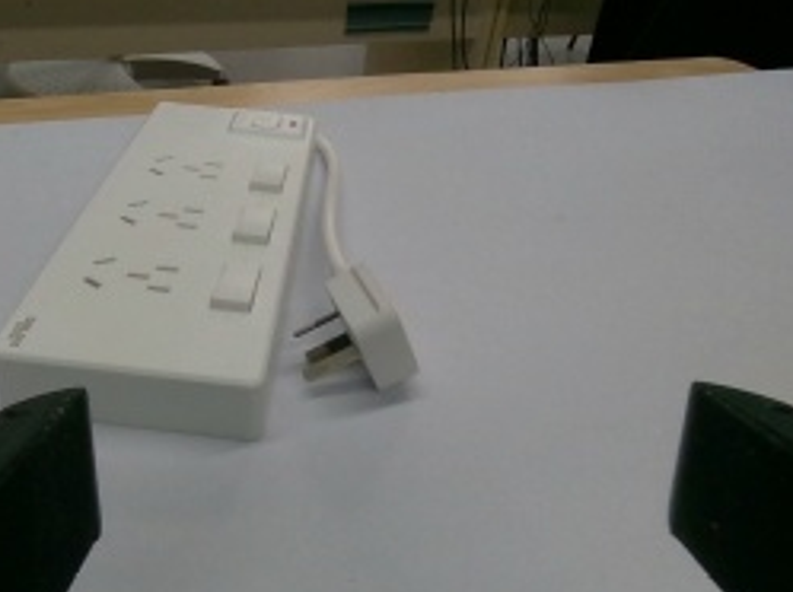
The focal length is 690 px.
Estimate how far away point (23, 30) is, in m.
1.290
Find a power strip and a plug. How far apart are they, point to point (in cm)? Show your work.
Power strip: pixel (141, 323), depth ≈ 22.9 cm
Plug: pixel (371, 345), depth ≈ 22.9 cm
Offset in the image plane ≈ 7.6 cm
Depth offset = 22.9 − 22.9 = 0.0 cm
Total distance = √(offset in the image plane² + depth offset²) = √(7.6² + 0.0²) = 7.6 cm
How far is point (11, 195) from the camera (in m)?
0.335
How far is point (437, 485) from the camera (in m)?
0.221
